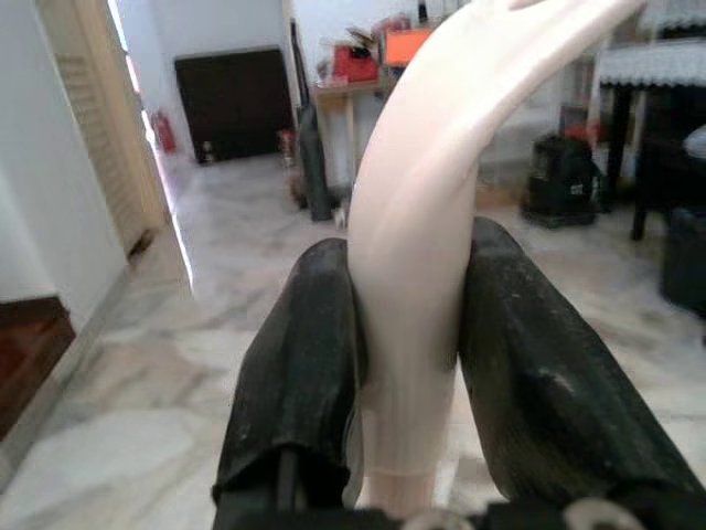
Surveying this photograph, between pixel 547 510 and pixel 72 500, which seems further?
pixel 72 500

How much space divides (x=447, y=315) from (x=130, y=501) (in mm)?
1114

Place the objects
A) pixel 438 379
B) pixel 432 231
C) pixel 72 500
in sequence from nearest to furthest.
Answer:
pixel 432 231
pixel 438 379
pixel 72 500

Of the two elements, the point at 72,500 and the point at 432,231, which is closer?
the point at 432,231

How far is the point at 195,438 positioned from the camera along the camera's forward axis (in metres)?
1.066

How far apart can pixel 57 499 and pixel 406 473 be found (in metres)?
1.180

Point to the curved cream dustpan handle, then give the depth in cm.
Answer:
(436, 221), 6.6 cm

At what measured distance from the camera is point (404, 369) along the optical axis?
8.0 cm

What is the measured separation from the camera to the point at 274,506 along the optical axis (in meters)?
0.074

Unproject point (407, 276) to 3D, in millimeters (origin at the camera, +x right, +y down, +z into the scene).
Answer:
(8, 3, 69)

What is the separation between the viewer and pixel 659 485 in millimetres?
73

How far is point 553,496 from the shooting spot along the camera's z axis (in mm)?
86

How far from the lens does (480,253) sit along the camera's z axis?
80 mm

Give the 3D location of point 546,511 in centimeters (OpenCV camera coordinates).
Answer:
(3.2, 4.2, 7.5)

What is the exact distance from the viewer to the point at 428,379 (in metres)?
0.083

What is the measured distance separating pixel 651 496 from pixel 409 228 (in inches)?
2.31

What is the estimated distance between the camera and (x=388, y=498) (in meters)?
0.103

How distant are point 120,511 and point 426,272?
1.118 metres
